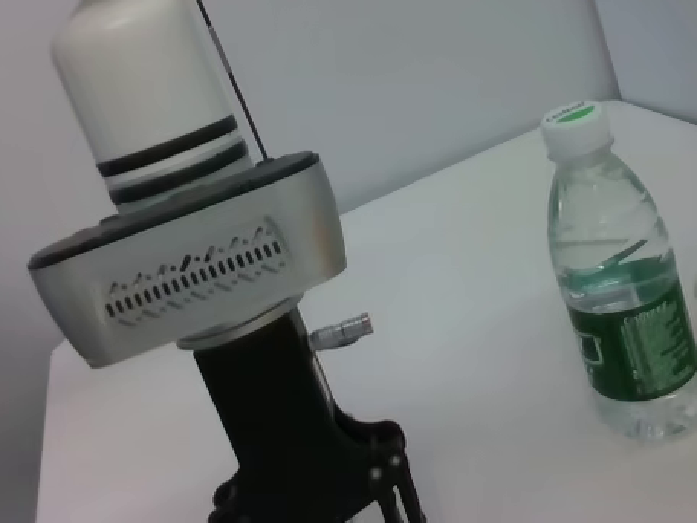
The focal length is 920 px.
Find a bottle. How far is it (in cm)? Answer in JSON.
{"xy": [622, 309], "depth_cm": 45.6}
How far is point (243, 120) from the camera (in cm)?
87.8
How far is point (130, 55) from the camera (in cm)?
36.0
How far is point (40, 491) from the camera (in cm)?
63.0
